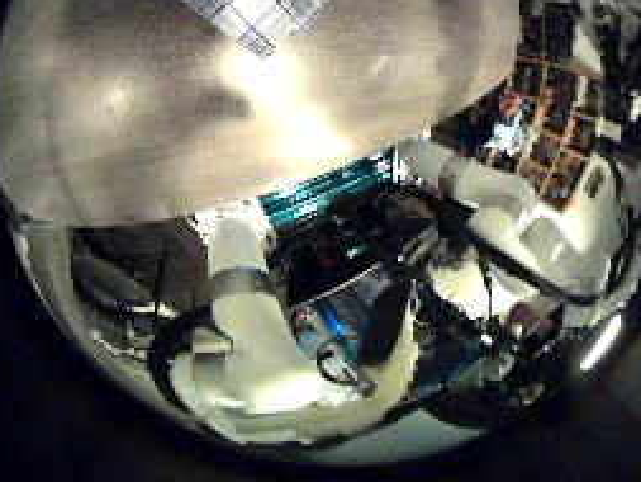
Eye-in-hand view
From the look of it, the spot at (297,176) is 251mm from the camera.
The spot at (325,110) has a depth from the camera of 189mm.
distance from the spot at (297,176) to the spot at (191,31) is roughly 209mm
Measured from the camera, the closer of the spot at (191,31) and the spot at (216,204) is the spot at (191,31).
Relative to the camera, the spot at (439,102) sits at a depth of 251mm.
Along the camera's viewing axis, the spot at (214,59) is 107mm out.
The spot at (358,36) lies at roughly 123mm from the camera.
The estimated distance from the spot at (325,110) to the spot at (214,59) is 138mm.
